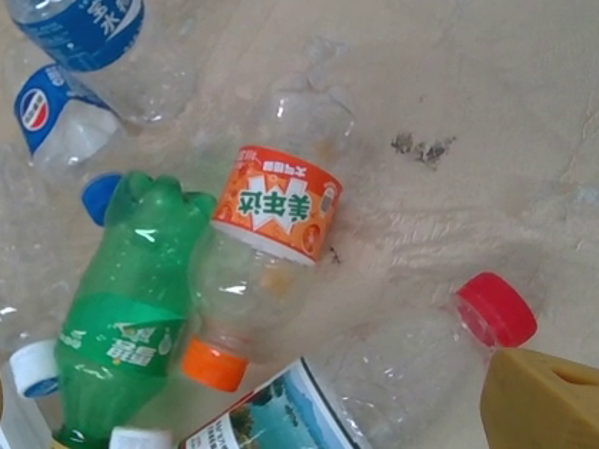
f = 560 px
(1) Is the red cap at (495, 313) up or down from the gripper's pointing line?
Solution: down
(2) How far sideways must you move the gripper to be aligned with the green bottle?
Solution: 0.058 meters to the left
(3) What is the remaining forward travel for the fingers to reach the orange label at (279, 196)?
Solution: 0.162 meters
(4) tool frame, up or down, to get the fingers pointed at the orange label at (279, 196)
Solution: down
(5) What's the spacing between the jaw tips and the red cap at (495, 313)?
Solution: 0.170 meters
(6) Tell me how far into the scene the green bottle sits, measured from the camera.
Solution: 0.276 meters
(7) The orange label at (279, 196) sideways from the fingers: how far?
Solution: 0.017 meters to the right
